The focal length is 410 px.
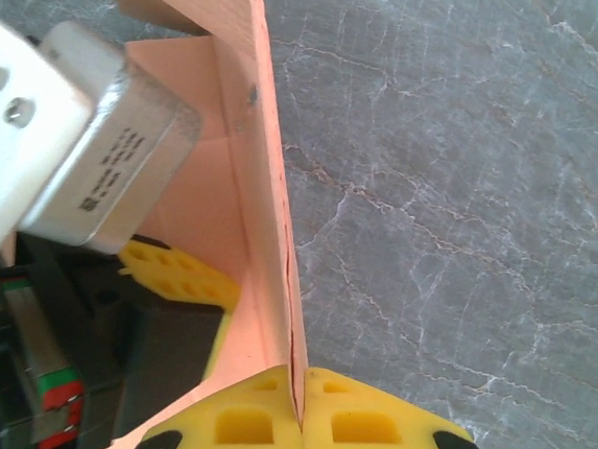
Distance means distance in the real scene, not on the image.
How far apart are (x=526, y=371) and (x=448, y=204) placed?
113 mm

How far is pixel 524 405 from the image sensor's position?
9.42 inches

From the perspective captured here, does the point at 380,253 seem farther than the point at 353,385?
Yes

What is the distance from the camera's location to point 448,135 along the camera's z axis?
0.227 metres

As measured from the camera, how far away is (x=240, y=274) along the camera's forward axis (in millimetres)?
189

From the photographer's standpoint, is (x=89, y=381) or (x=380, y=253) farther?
(x=380, y=253)

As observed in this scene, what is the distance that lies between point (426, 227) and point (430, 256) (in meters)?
0.016

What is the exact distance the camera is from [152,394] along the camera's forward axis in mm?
142

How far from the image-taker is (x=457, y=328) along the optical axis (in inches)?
9.01

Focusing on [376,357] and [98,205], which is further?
[376,357]

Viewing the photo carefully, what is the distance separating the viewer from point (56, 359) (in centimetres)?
9.2

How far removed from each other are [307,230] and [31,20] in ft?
0.509

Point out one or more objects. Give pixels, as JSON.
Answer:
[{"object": "paper box", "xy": [246, 182]}]

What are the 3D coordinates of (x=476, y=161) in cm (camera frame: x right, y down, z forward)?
(10.1, -3.6, 23.1)

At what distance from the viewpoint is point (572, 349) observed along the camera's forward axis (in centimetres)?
24.7

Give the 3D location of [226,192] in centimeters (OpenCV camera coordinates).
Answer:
(-3.2, -1.4, 18.3)

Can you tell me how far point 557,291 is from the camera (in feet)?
0.801

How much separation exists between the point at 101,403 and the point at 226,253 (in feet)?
0.332
